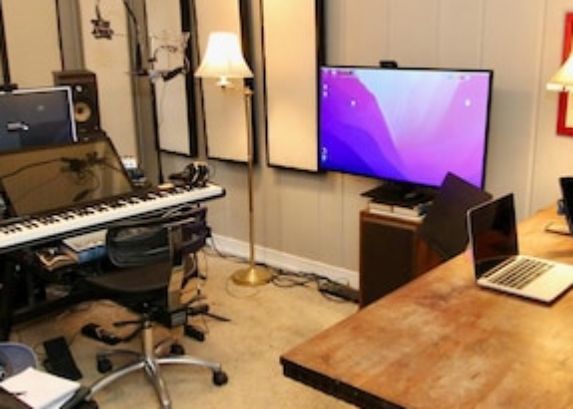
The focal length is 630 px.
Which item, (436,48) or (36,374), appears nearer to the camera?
(36,374)

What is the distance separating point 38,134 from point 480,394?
9.42 ft

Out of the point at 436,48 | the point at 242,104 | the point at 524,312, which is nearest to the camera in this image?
the point at 524,312

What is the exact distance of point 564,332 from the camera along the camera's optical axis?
170 cm

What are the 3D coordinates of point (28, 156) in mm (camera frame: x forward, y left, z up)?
(2981, 1243, 233)

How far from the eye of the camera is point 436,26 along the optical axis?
3129mm

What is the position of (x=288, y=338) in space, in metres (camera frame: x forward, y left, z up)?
(3.25, -0.01, -0.69)

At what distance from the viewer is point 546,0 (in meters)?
2.77

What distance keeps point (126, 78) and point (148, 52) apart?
10.3 inches

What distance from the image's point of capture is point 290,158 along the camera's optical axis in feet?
12.6

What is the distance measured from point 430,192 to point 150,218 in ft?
4.76

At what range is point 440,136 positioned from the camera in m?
3.06

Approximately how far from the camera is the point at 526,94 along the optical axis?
2920 millimetres

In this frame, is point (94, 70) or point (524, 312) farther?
point (94, 70)

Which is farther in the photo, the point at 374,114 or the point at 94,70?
the point at 94,70

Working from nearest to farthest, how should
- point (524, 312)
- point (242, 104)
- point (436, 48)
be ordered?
point (524, 312) → point (436, 48) → point (242, 104)

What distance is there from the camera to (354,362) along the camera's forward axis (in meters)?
1.57

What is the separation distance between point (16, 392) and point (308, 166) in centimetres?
234

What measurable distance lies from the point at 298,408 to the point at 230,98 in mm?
2103

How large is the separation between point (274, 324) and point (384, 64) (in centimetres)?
148

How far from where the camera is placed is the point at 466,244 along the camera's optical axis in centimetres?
254

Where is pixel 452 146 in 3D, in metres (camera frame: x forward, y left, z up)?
(3.03, -0.79, 0.28)

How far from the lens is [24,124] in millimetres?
3421
